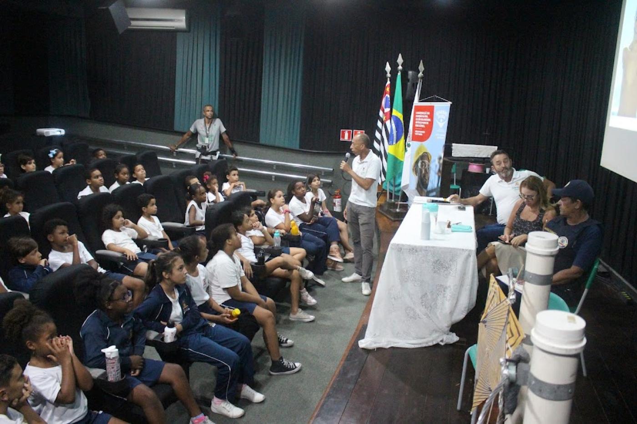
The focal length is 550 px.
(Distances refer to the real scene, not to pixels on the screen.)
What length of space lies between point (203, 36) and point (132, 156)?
8.10 feet

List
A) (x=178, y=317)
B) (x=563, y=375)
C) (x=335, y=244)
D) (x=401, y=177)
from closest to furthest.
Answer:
(x=563, y=375) → (x=178, y=317) → (x=335, y=244) → (x=401, y=177)

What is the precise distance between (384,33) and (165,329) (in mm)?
5926

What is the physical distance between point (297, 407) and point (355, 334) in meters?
0.58

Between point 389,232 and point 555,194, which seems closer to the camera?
point 555,194

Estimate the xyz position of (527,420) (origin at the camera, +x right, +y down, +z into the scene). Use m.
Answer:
(0.47, 0.47, 1.24)

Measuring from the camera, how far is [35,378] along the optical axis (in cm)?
219

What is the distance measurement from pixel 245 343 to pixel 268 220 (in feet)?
6.63

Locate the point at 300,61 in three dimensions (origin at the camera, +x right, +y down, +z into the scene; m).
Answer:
(-0.25, -2.14, 7.78)

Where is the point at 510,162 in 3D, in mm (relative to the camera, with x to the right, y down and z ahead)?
(1571, -403, 4508)

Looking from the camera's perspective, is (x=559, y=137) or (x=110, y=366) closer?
(x=110, y=366)

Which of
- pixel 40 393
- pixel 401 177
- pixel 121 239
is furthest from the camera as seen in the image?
pixel 401 177

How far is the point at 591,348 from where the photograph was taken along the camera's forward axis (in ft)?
10.9

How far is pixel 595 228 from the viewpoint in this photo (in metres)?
3.00

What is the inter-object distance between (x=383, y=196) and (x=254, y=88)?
253 centimetres

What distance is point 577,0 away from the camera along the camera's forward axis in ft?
19.9

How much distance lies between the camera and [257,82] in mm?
8031

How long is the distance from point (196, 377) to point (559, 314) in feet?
8.77

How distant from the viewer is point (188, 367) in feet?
9.88

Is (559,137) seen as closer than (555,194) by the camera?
No

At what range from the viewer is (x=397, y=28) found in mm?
7543

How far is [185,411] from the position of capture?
305 centimetres

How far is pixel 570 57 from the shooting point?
6.14 meters
